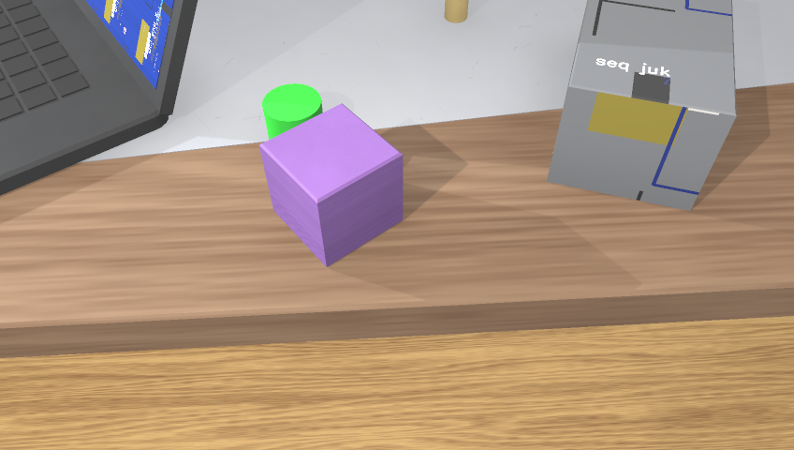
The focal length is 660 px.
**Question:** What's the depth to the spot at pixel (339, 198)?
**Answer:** 291 millimetres

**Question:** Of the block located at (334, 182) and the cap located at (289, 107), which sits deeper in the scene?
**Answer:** the cap

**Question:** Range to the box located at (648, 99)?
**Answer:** 299 millimetres

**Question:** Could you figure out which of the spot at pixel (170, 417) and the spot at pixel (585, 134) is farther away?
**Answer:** the spot at pixel (170, 417)

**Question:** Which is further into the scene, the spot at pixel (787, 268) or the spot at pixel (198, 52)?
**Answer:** the spot at pixel (198, 52)

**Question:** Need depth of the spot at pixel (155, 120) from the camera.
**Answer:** 378 millimetres

